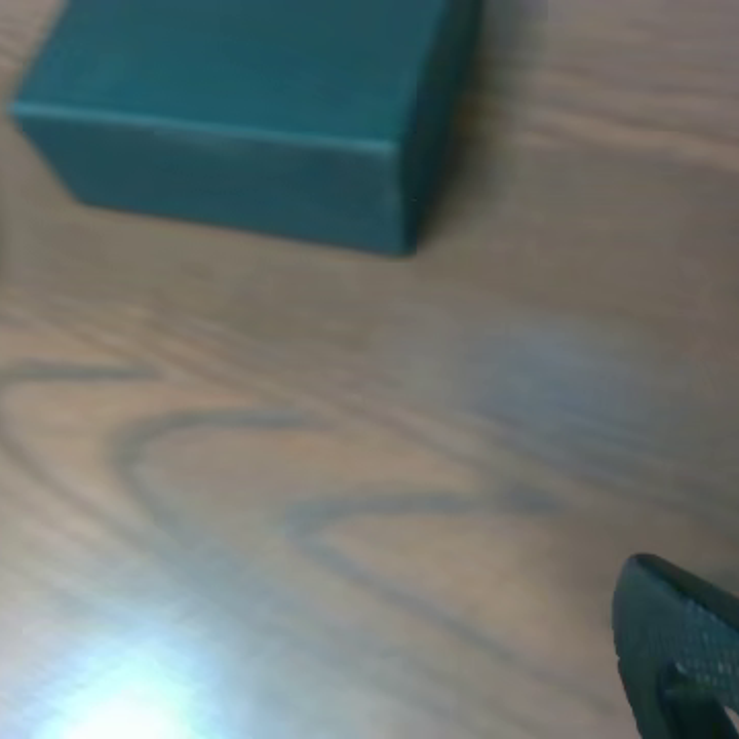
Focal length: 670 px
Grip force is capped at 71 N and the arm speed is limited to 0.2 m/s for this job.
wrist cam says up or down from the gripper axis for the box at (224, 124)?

up

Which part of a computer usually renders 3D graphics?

The graphics card (GPU)

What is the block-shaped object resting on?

A wooden surface

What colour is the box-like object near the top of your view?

Dark teal

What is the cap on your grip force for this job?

My grip force is capped at 71 N.

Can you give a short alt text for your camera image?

A blurry close-up of a teal block on a wood-grain surface, with a dark gripper tip at the lower right.

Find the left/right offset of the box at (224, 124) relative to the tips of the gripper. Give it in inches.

1.0 inches to the left

